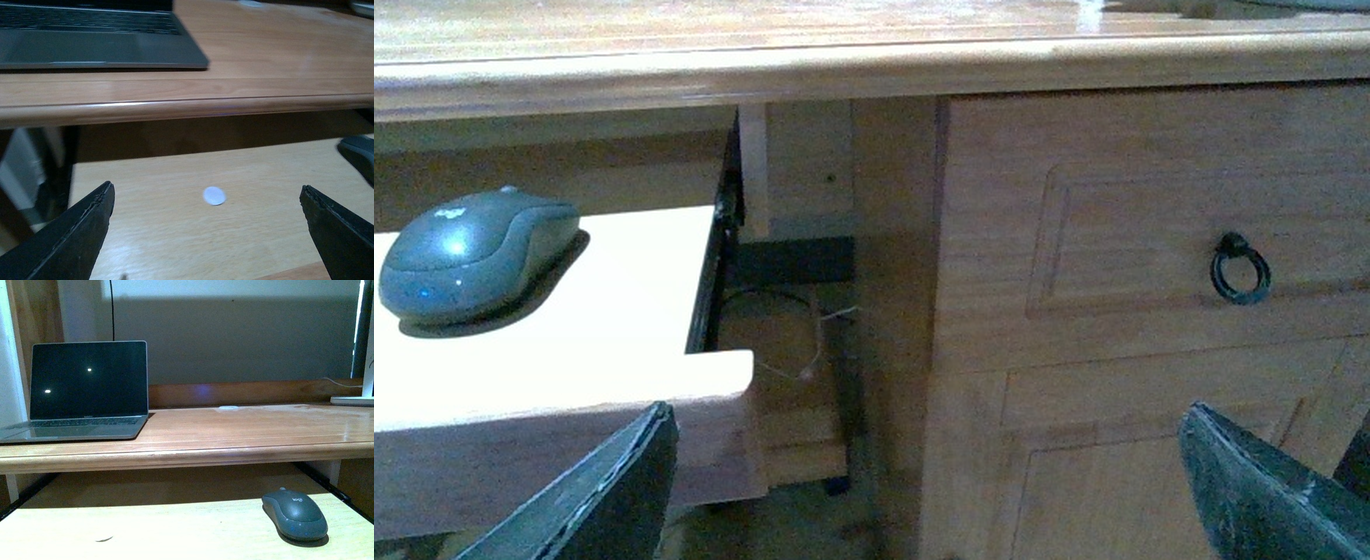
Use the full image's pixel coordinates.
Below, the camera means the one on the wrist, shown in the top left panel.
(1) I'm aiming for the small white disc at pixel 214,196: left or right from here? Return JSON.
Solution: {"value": "right"}
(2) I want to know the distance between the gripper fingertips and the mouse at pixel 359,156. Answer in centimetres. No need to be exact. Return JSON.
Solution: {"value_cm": 33}
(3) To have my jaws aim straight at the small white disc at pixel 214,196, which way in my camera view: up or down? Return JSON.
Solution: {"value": "down"}
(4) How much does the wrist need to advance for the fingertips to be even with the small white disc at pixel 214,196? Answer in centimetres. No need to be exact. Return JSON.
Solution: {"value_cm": 12}
